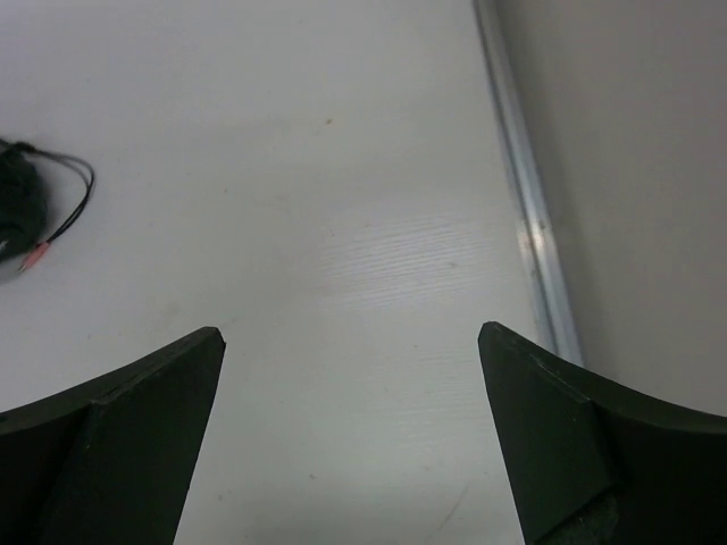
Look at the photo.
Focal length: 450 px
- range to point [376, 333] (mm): 427
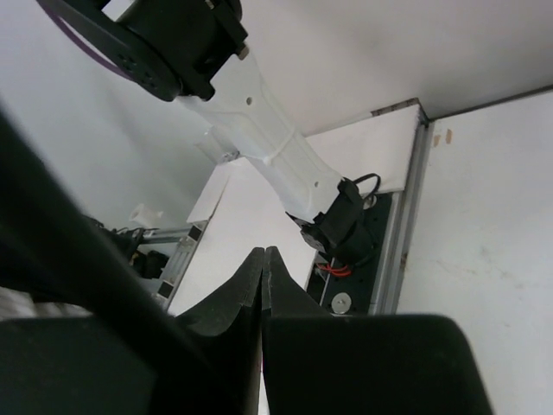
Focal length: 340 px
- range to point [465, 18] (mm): 487
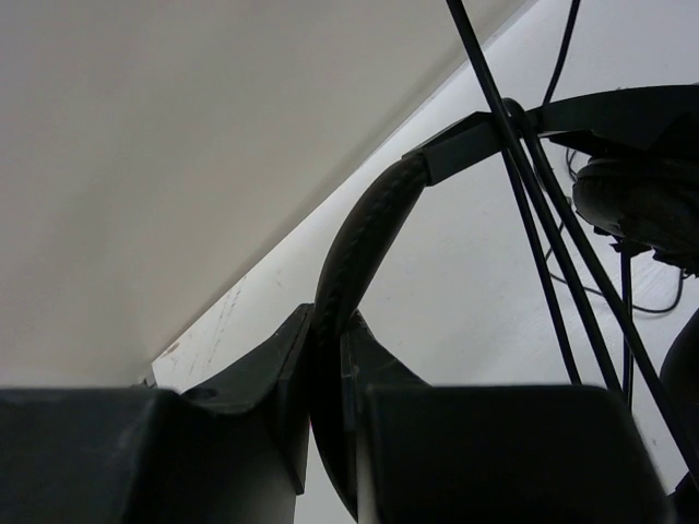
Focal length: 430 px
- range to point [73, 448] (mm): 31
